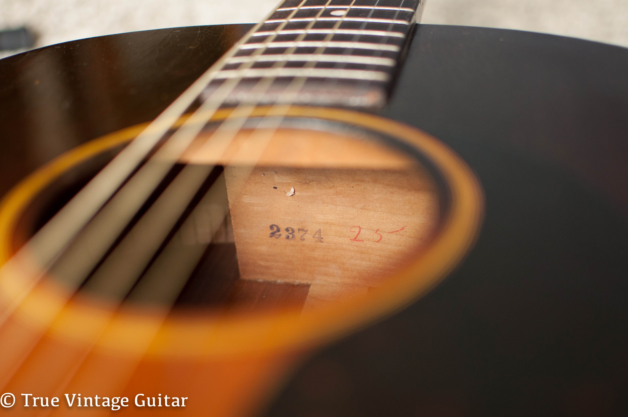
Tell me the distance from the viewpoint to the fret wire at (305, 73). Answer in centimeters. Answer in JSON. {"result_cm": 20.0}
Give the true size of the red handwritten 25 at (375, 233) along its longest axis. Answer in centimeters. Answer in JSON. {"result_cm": 2.0}
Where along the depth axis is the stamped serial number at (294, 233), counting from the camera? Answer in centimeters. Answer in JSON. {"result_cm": 21.8}
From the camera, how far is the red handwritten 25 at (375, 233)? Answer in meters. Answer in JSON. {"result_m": 0.202}
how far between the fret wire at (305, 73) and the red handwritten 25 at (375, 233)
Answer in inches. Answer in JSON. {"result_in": 2.3}
